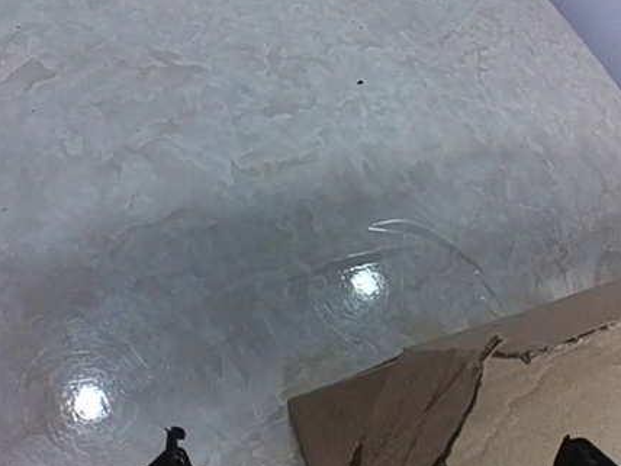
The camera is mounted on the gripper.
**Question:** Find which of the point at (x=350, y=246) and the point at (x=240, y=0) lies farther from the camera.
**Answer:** The point at (x=240, y=0)

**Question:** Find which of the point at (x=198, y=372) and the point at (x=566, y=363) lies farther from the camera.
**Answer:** The point at (x=198, y=372)

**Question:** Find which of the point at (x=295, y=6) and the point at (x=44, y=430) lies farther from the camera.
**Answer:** The point at (x=295, y=6)

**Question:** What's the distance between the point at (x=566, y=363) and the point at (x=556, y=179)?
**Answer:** ~41 centimeters

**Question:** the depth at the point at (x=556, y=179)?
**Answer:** ~50 centimeters

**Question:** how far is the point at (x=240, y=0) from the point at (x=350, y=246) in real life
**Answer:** ~27 centimeters

